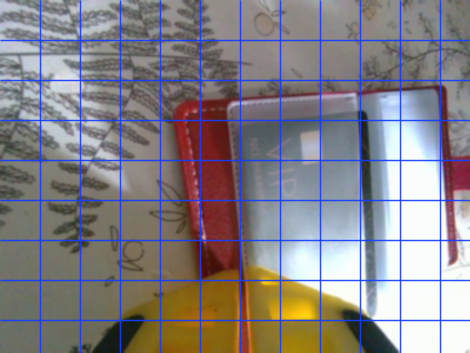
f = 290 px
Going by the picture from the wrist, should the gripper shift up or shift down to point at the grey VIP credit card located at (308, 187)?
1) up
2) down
1
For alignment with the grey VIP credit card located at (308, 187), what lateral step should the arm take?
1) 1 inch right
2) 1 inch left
1
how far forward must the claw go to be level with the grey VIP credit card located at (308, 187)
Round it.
1 inch.
